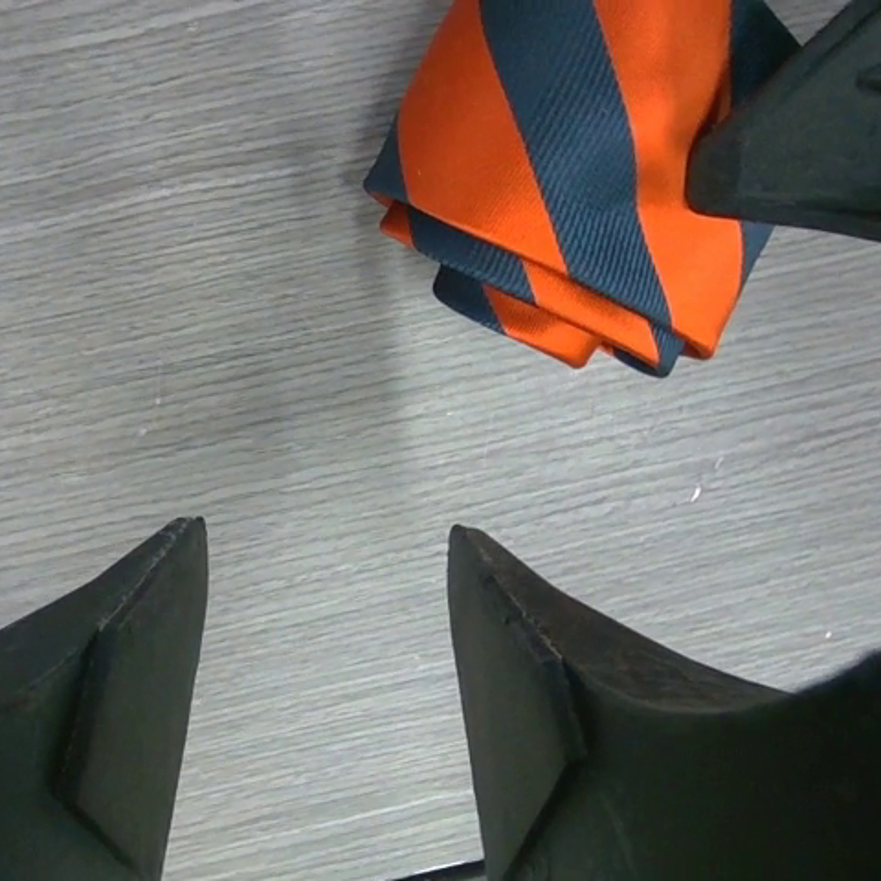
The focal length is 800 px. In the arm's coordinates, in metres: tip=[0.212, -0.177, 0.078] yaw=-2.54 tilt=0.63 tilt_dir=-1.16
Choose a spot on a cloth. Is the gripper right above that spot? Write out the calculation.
Cloth: pixel (568, 96)
Spot straight below the gripper: (295, 449)
Offset right in the image: about 0.044 m
Offset up in the image: about 0.079 m
Image right, in the arm's axes = (cos(yaw), sin(yaw)) = (cos(-2.54), sin(-2.54)) = (-0.824, -0.566)
Image up, in the arm's axes = (-sin(yaw), cos(yaw)) = (0.566, -0.824)
Move = offset right * image right + offset up * image up = 0.044 * (-0.824, -0.566) + 0.079 * (0.566, -0.824) = (0.008, -0.090) m
Target = tip + move = (0.212, -0.177) + (0.008, -0.090) = (0.220, -0.267) m
Length of the move = sqrt(0.008^2 + (-0.090)^2) = 0.090 m
Lined up (within 0.02 m)? 0.090 >= 0.02, so no
